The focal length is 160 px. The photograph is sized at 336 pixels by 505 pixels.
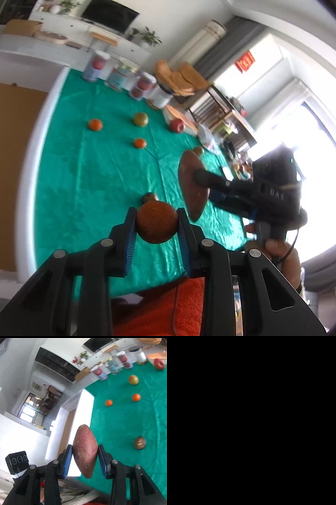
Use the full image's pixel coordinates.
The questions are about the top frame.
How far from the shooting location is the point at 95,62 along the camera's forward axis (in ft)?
1.408

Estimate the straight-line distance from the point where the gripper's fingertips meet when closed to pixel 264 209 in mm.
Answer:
152

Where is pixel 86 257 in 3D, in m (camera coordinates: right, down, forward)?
(-0.039, 0.043, 0.061)

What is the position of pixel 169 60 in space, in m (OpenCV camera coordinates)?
(0.070, -2.041, 2.539)

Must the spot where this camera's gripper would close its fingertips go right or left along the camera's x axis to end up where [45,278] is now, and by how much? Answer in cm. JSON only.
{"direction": "left", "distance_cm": 4.5}

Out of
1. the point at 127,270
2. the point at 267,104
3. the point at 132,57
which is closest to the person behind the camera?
the point at 127,270

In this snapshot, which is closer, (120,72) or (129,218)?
(129,218)

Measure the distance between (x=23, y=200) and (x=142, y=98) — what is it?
0.680 m

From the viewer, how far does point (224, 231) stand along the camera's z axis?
549 millimetres

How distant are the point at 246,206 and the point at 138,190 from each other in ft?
0.828

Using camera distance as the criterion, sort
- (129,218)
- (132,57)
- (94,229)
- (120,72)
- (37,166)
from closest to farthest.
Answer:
(129,218) → (37,166) → (94,229) → (120,72) → (132,57)

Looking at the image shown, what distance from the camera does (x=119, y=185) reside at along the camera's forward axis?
35.2cm

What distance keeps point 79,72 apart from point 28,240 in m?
0.621

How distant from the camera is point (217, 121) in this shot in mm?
2281

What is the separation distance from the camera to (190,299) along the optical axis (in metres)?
0.257

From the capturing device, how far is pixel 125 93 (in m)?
0.614

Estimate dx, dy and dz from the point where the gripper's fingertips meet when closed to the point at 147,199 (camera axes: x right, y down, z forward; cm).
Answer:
(-3.8, 3.6, 23.3)

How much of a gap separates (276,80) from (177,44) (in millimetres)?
2214

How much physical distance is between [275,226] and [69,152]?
1.318 ft

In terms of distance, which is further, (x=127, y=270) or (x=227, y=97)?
(x=227, y=97)

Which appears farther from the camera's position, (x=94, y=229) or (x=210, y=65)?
(x=210, y=65)

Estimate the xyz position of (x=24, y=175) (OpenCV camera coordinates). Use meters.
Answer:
(-0.169, 0.008, 0.132)

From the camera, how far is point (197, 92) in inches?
101.02

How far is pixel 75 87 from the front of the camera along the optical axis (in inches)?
16.50

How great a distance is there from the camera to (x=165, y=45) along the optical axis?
2.347 meters

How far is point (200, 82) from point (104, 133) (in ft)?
7.946

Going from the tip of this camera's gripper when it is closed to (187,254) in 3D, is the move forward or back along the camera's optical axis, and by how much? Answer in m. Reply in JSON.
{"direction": "back", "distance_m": 0.054}
